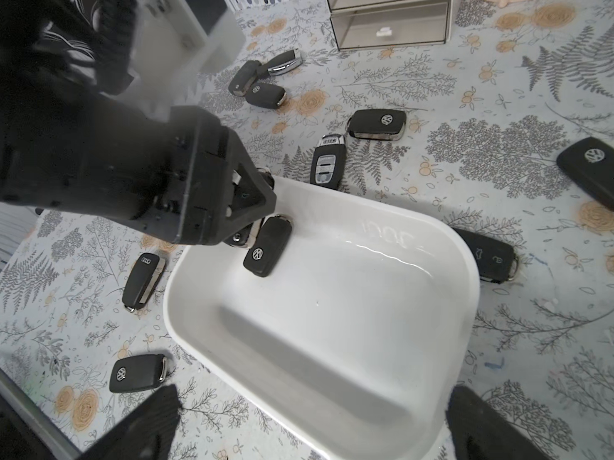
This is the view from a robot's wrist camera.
In the camera's frame, with x forward, y right, z up, what is the (x, y, z) position of the black fob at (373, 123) in centimetres? (32.2, 7.0, 12.7)
